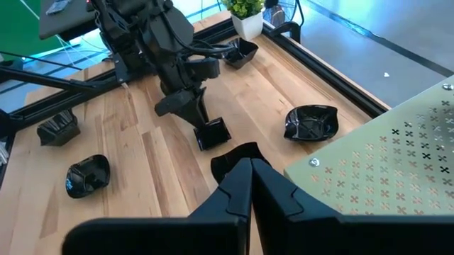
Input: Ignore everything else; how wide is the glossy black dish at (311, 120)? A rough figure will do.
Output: 9 centimetres
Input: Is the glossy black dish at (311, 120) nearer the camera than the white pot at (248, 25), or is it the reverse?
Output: the glossy black dish
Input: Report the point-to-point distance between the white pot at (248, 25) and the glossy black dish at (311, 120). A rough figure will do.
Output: 35 centimetres
